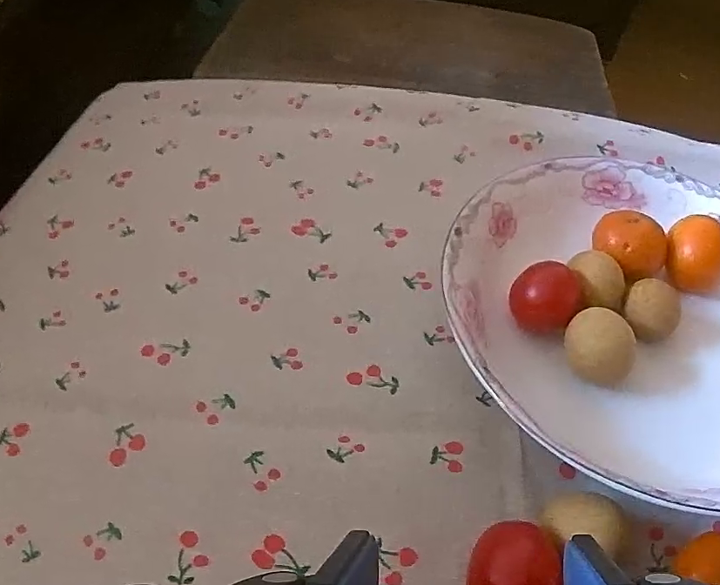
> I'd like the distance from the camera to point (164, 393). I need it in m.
0.231 m
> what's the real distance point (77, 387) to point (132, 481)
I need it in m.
0.047 m
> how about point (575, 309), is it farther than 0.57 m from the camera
no
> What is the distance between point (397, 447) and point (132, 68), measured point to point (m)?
0.439 m
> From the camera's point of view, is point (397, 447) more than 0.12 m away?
yes
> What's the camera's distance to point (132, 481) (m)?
0.206 m
